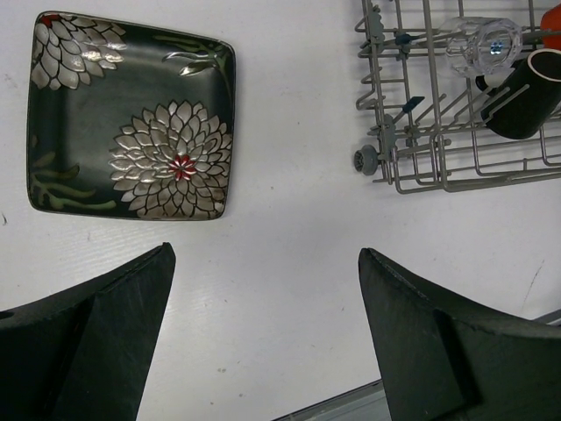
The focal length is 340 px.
- Q: lateral offset of the dark square plate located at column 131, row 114 from the end effector's fingertips. [centimeters] A rough figure will do. Reply in plain English.
- About 15 centimeters left.
- From the camera, how far is the dark square plate? [centimeters] A rough figure will do. Reply in plain English.
- It's 36 centimeters away.
